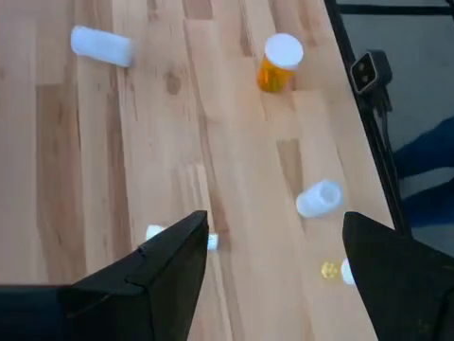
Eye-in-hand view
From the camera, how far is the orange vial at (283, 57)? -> approximately 0.353 m
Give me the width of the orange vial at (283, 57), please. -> approximately 0.041 m
